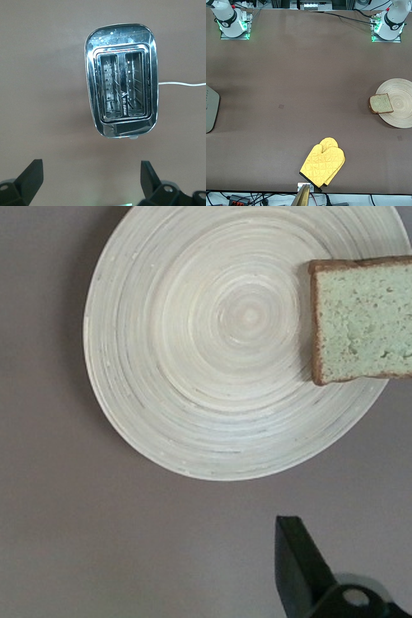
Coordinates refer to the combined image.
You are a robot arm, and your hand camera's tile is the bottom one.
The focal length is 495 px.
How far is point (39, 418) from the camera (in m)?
0.445
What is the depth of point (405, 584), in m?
0.646
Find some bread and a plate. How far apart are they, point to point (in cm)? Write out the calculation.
Bread: at (395, 319), depth ~ 43.8 cm
Plate: at (210, 311), depth ~ 43.9 cm
Offset across the image ~ 16.5 cm
Depth offset = 43.9 - 43.8 = 0.1 cm
Straight-line distance = sqrt(offset across the image**2 + depth offset**2) = sqrt(16.5**2 + 0.1**2) = 16.5 cm
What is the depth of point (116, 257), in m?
0.377
